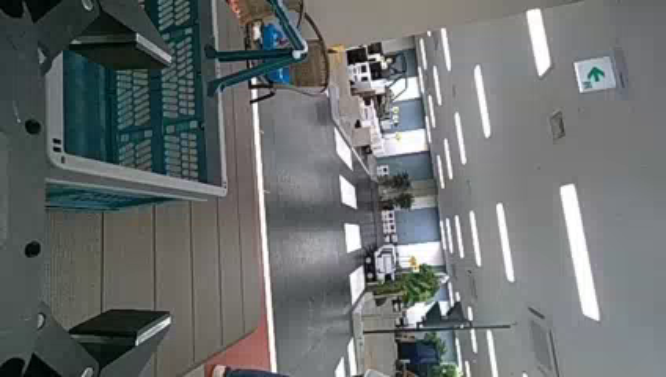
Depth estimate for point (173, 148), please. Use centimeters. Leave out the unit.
41.7
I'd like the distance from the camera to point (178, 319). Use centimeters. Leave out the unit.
52.1
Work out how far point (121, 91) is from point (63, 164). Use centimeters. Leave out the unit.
29.9
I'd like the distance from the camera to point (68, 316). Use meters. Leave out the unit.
0.378
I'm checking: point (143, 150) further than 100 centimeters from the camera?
No.
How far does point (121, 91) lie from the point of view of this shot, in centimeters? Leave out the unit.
44.4
